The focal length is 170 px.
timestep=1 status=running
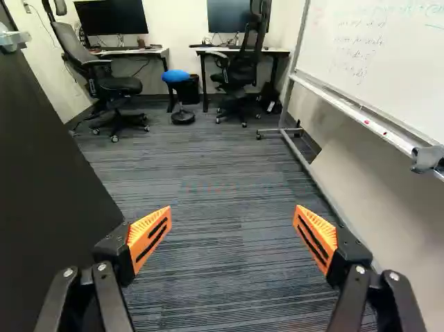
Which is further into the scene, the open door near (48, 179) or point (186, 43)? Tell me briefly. Point (186, 43), by depth.
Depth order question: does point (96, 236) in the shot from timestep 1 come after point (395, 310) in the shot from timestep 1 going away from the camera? yes
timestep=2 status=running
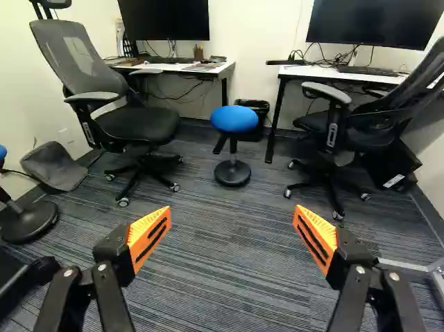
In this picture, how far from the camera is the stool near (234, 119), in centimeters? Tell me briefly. The camera is 101.5 cm from the stool near (234, 119).
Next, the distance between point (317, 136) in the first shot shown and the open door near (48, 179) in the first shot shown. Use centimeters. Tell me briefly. Best guess: 193.7 cm.
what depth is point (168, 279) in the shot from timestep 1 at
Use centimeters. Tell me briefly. Depth: 87.6 cm.
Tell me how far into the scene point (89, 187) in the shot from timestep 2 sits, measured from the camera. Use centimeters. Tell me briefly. About 138.5 cm.
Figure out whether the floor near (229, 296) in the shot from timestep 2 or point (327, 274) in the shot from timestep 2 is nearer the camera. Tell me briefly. Closer: point (327, 274) in the shot from timestep 2
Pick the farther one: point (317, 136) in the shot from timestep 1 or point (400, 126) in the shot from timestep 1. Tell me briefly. Point (317, 136) in the shot from timestep 1, by depth.
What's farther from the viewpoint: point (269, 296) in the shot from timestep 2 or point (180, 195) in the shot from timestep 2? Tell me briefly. Point (180, 195) in the shot from timestep 2 is farther.
